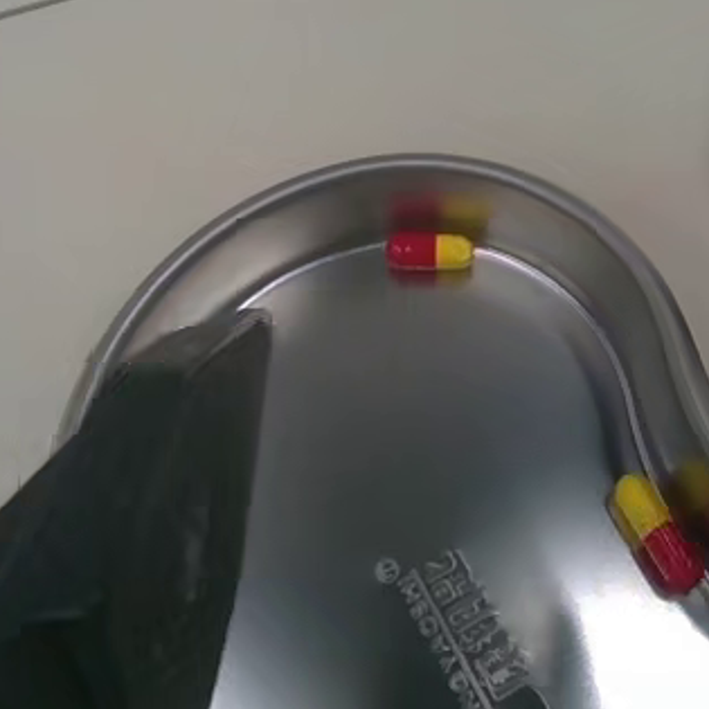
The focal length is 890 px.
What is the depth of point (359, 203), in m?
0.177
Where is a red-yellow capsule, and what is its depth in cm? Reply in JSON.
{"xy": [444, 253], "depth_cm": 18.1}
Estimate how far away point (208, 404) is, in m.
0.077
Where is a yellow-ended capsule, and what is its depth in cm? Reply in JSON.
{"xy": [640, 512], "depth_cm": 15.5}
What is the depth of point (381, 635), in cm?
14.7
